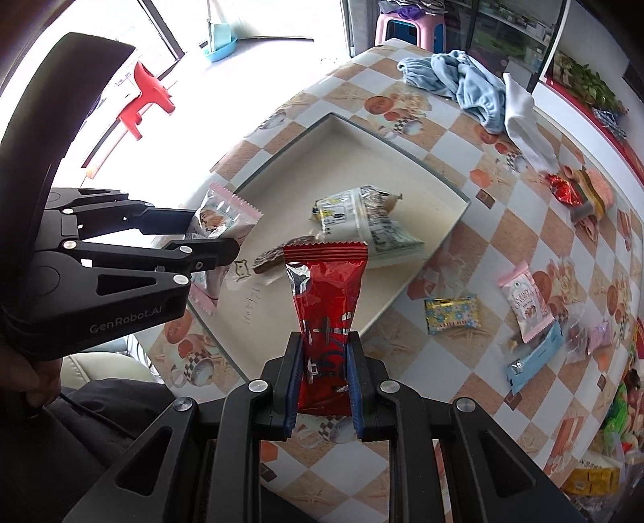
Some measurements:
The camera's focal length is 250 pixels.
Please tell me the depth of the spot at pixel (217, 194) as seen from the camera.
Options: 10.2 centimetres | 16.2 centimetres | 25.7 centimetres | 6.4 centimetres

16.2 centimetres

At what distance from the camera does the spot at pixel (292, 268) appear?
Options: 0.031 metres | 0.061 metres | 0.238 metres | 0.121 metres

0.121 metres

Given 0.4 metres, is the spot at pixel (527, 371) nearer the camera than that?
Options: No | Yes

Yes

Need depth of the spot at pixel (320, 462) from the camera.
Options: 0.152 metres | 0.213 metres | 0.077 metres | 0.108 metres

0.213 metres

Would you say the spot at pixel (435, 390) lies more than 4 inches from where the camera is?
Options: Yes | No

Yes

